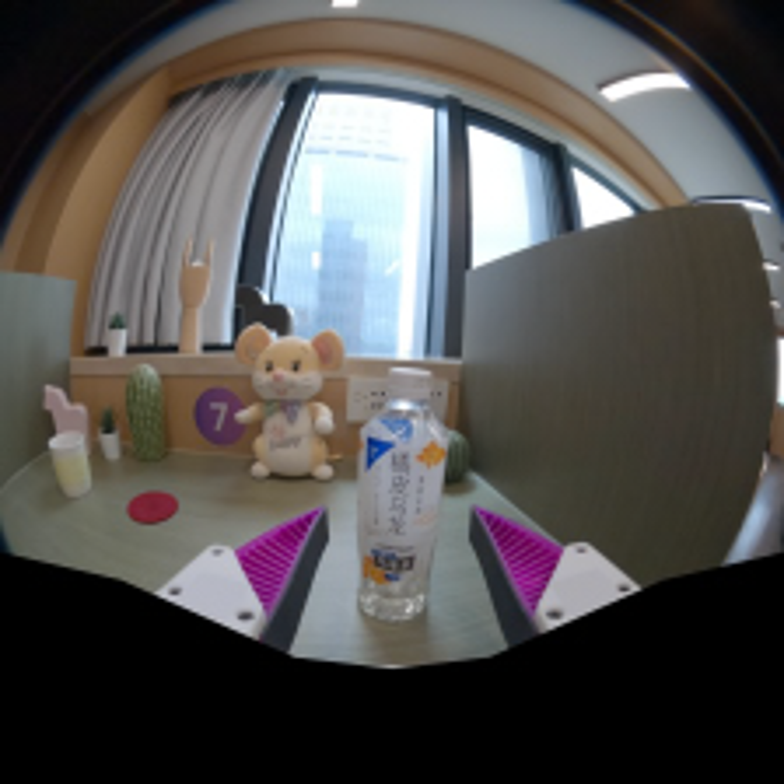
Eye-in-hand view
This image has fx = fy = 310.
(1) For the bottle and the stuffed bear, whose distance to the camera is larger?
a: the stuffed bear b: the bottle
Solution: a: the stuffed bear
(2) Teleop here, how wide is the bottle so I can set the jaws?
a: 4 cm b: 6 cm
Solution: b: 6 cm
(3) Distance from the bottle at (400, 467) to the stuffed bear at (288, 372)?
a: 53 cm b: 144 cm c: 32 cm d: 88 cm
Solution: c: 32 cm
